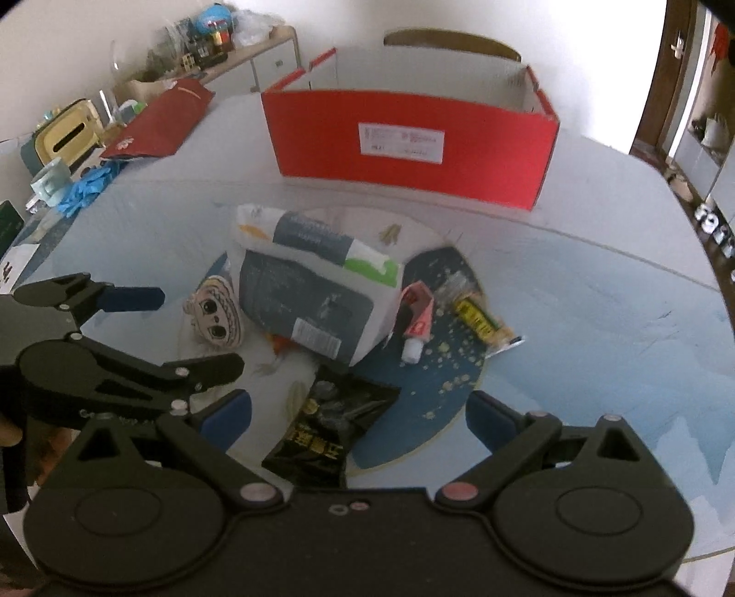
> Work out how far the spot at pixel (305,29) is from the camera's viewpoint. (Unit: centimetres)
90.9 centimetres
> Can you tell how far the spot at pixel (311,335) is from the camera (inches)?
8.4 inches
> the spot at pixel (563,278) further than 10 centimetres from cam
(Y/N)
Y
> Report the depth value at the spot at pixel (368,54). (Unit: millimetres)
379 millimetres
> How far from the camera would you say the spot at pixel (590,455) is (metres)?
0.061 metres
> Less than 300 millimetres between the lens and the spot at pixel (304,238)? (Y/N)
Y
